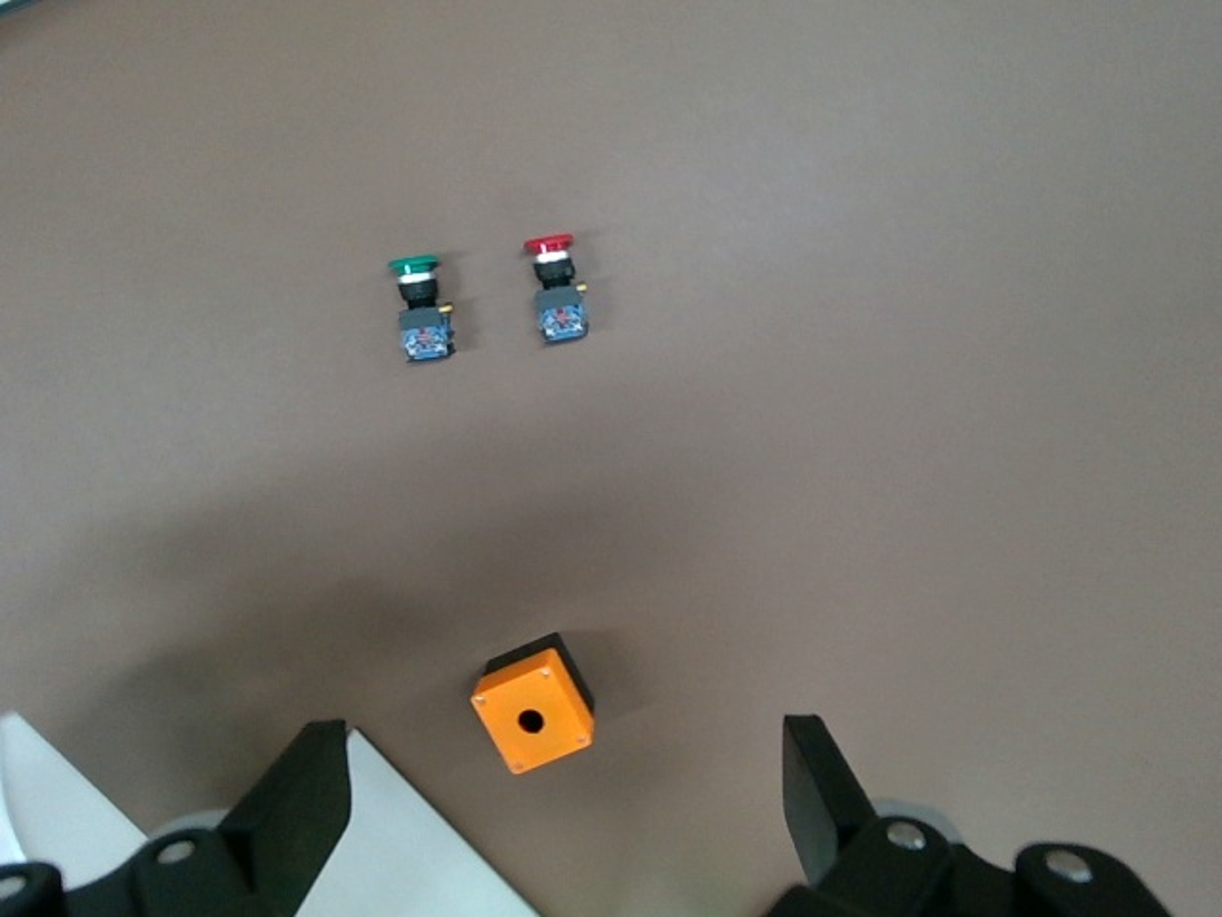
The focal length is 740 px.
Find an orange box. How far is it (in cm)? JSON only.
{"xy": [533, 703], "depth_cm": 59.0}
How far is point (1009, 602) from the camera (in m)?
0.624
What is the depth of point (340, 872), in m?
0.688
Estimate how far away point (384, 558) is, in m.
0.639
